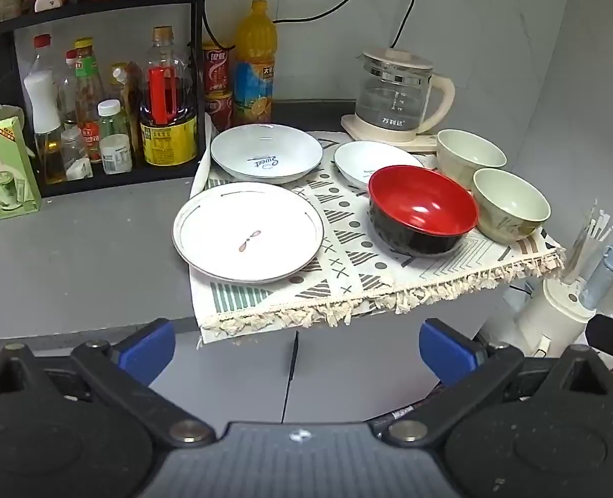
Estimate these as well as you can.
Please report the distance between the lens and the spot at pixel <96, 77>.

49.8 centimetres

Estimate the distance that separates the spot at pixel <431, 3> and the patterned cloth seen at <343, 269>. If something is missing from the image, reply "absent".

70.8 centimetres

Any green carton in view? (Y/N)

Y

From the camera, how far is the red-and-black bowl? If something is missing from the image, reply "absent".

56.0 centimetres

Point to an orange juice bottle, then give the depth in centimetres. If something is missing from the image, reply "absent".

<255, 63>, 63.1 centimetres

